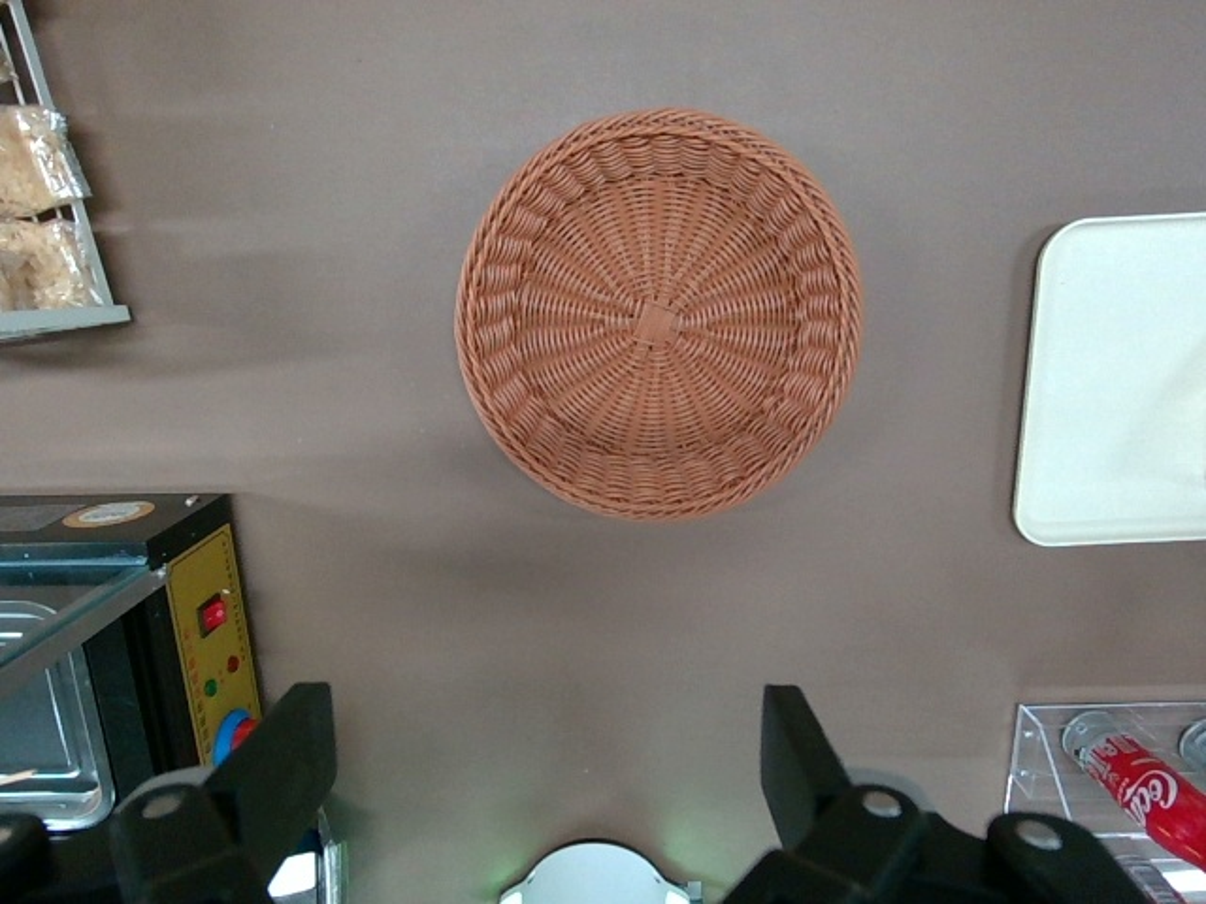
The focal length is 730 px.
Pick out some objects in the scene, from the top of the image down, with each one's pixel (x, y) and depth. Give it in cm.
packaged bread: [44, 264], 54.0 cm
round wicker basket: [658, 315], 56.6 cm
white rectangular tray: [1114, 428], 59.8 cm
black toaster oven: [127, 660], 51.6 cm
red soda bottle: [1171, 810], 55.1 cm

